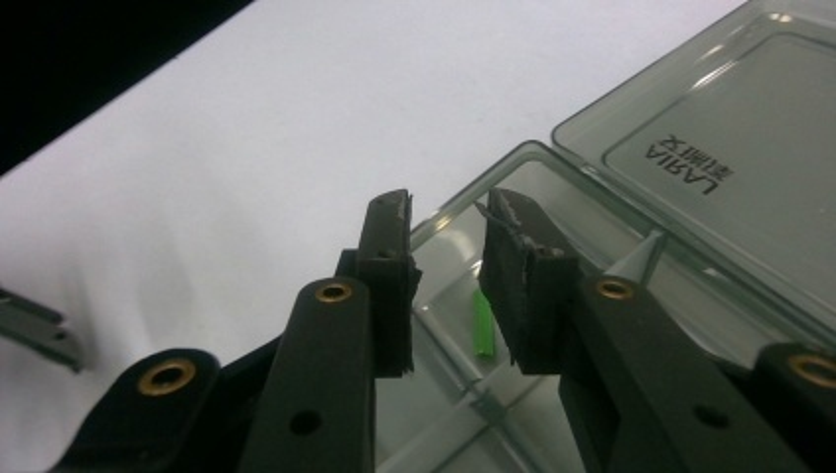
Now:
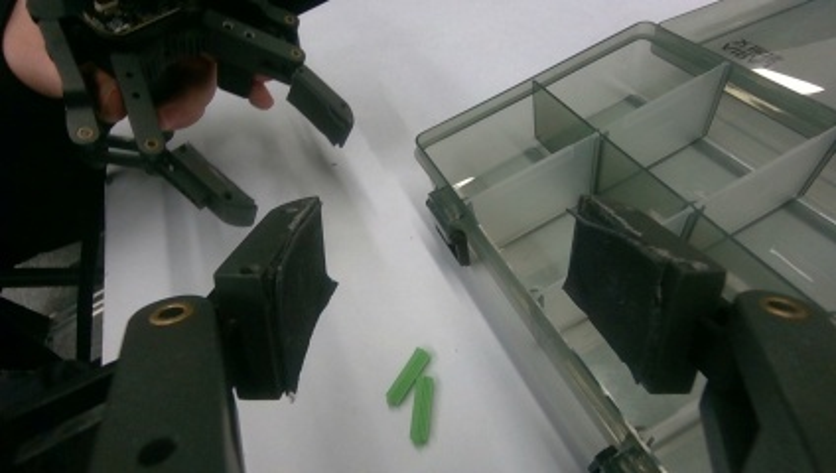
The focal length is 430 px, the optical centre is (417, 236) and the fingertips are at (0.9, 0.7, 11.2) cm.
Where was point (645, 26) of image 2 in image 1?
[531, 146]
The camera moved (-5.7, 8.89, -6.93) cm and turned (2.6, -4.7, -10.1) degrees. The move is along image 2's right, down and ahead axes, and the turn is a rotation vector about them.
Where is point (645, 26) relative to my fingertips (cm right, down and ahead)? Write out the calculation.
In image 1: (531, 146)
Lens distortion: small
Corrected for the turn = (531, 146) rotated by (-2.6, 4.7, 10.1) degrees = (581, 189)
Shift in y = 189 - 26 = 163 px
Pixels from centre = 189 - 236 = -47 px
Depth = (focal length × move down - pixels from centre × move ahead) / shift = (430 × 8.89 - (-47) × (-6.93)) / 163 = (3822.7 - 325.71) / 163 = 3496.99 / 163 = 21.5 cm
Right of the camera ≈ 11.6 cm
Down from the camera ≈ -10.6 cm
Offset = (right, down, depth) - fingertips = (11.6, -10.6, 21.5) - (0.9, 0.7, 11.2) = (10.7, -11.3, 10.3) cm
Between the fingers? no
